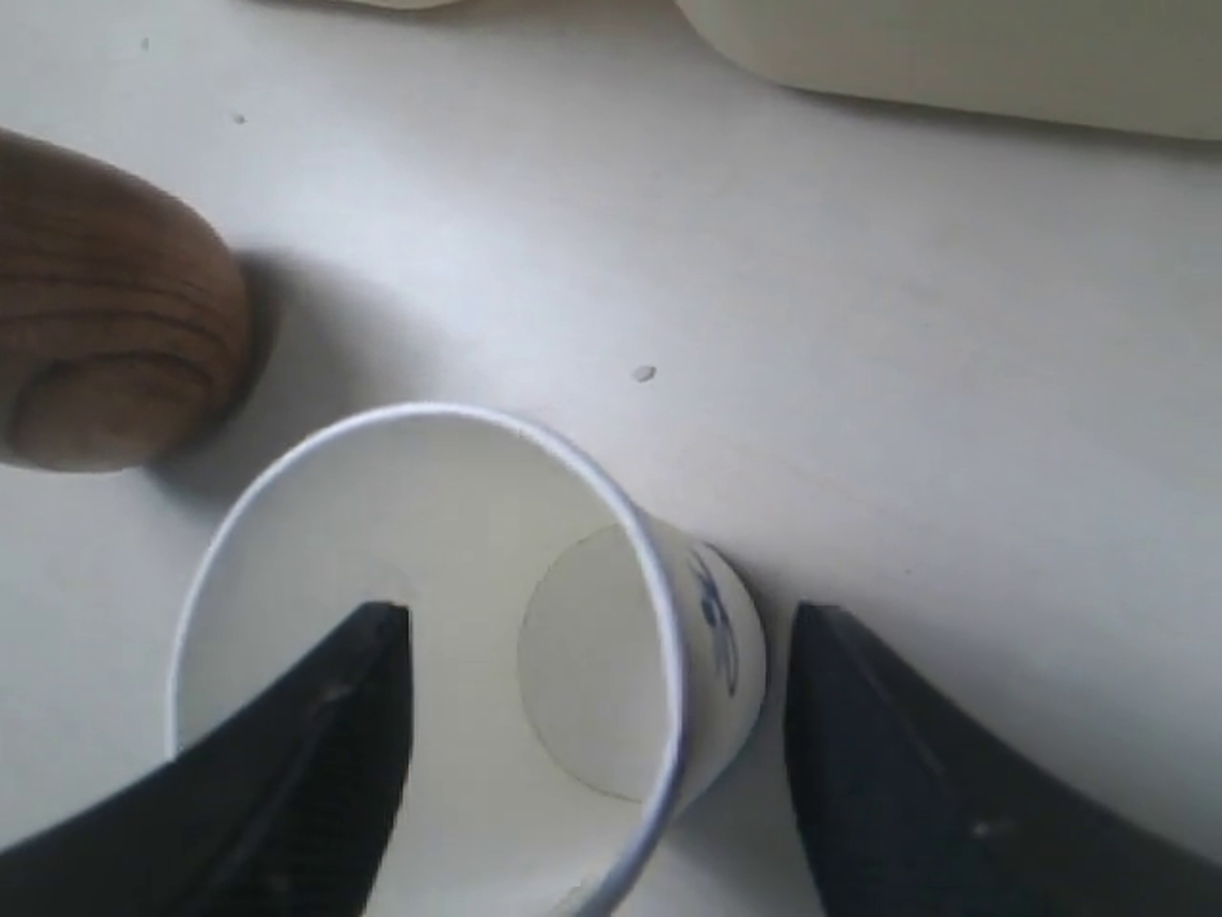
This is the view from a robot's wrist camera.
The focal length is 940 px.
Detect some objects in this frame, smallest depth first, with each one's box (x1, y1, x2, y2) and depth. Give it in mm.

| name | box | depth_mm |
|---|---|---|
| beige plastic object | [678, 0, 1222, 139] | 142 |
| white cup | [168, 405, 766, 917] | 197 |
| brown wooden object | [0, 130, 252, 470] | 204 |

